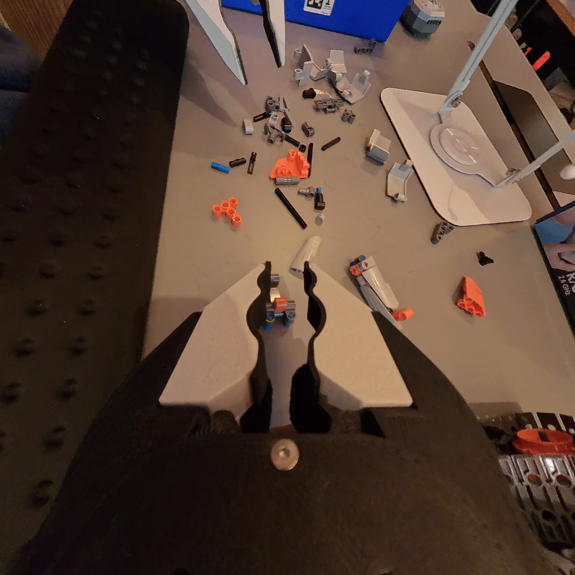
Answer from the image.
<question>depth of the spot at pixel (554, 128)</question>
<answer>440 mm</answer>
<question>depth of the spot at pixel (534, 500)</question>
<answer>127 mm</answer>
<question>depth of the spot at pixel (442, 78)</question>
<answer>398 mm</answer>
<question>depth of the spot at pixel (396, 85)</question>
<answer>354 mm</answer>
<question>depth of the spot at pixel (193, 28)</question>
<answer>282 mm</answer>
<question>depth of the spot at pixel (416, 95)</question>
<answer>350 mm</answer>
